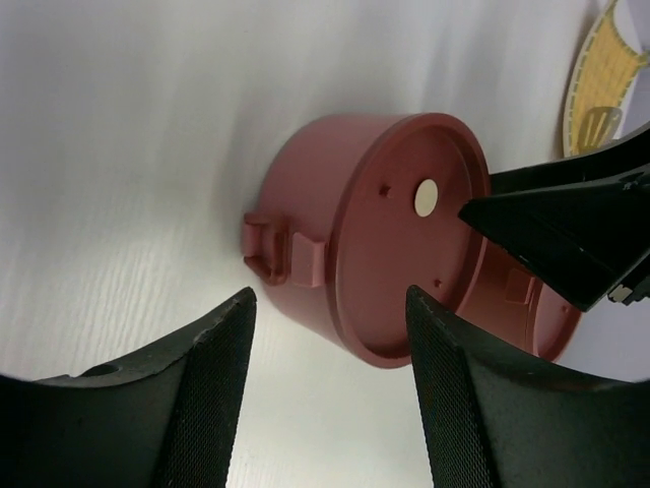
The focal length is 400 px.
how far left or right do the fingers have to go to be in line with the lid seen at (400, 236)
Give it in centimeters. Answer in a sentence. Compared with the fingertips, the lid seen at (400, 236) sits off to the side by 4 centimeters right.
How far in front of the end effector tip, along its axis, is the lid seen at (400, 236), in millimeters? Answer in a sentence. Projected onto the approach axis, the distance from the fingertips to the lid seen at (400, 236) comes to 63 millimeters.
